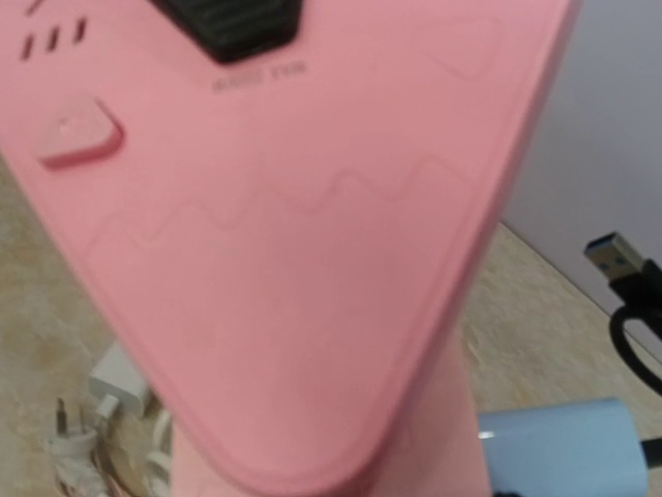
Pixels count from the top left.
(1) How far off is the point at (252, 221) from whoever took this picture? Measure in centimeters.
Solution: Maybe 7.4 centimeters.
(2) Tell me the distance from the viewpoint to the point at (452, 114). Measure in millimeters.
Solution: Roughly 76 millimeters from the viewpoint.
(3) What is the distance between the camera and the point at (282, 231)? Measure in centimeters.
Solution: It's roughly 7.2 centimeters from the lens.
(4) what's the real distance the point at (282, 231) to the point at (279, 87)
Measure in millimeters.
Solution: Just about 25 millimeters.
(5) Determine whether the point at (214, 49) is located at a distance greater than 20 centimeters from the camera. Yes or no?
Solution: no
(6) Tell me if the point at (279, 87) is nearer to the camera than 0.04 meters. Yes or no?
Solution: no
